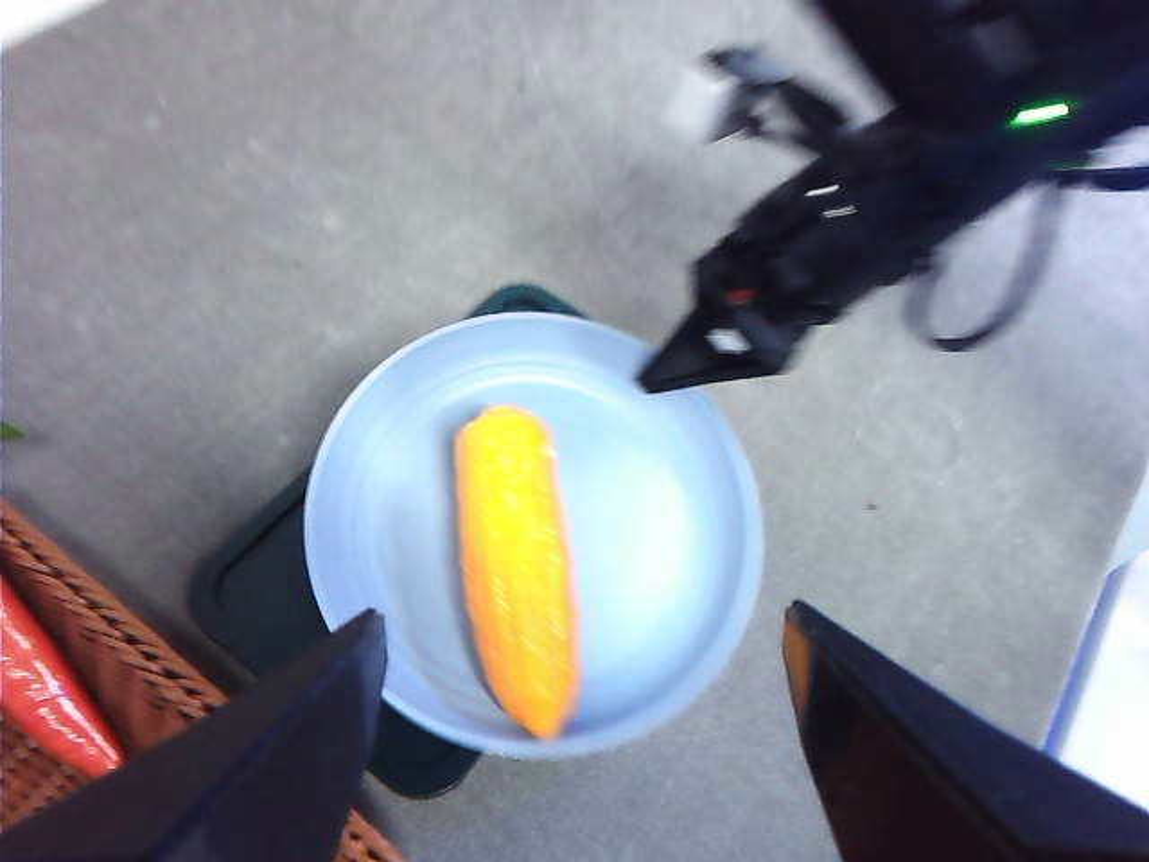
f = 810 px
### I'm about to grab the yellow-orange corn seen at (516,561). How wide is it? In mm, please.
46mm

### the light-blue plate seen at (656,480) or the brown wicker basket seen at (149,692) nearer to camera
The brown wicker basket is closest.

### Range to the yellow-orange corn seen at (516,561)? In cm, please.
Roughly 34.1cm.

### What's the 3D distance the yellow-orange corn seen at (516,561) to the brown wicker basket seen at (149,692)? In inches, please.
Around 6.0in.

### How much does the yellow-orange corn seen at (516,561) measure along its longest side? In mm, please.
Around 141mm long.

